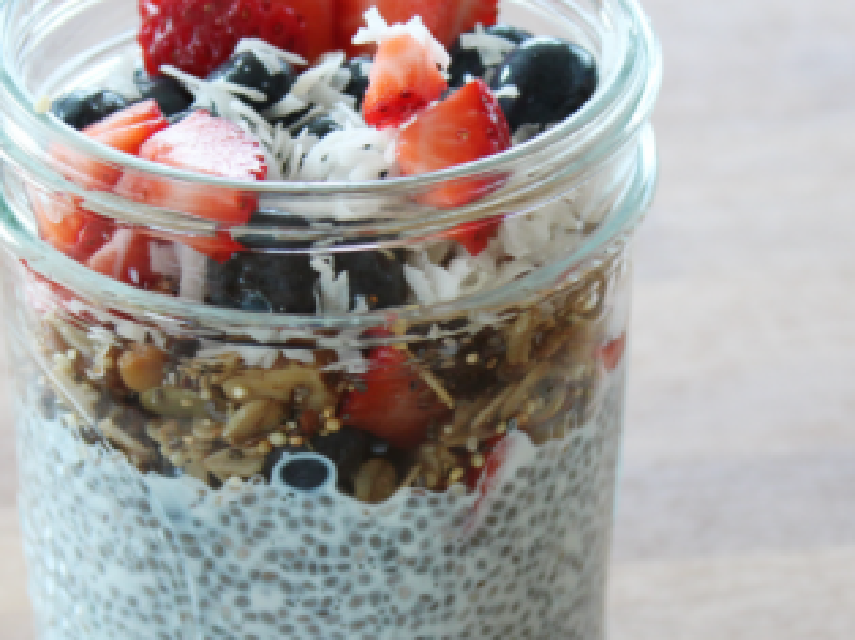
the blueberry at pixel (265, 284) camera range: 0.340m
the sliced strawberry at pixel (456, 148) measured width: 0.020m
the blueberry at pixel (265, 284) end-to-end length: 0.014m
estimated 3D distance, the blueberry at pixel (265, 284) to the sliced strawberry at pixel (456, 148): 0.033m
